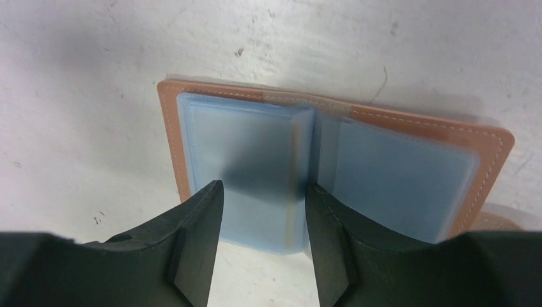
nearest to cam (the spot at pixel 29,112|the spot at pixel 353,265): The spot at pixel 353,265
the spot at pixel 301,153 camera range: 13.7 cm
the spot at pixel 176,29 distance from lens: 13.4 cm
